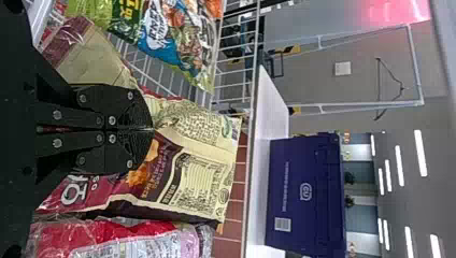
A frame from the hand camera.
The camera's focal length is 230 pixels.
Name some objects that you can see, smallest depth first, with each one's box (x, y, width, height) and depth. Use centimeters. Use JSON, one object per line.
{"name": "green snack bag", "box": [65, 0, 80, 43], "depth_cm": 23.6}
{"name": "blue plastic crate", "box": [266, 133, 80, 125], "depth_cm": 97.9}

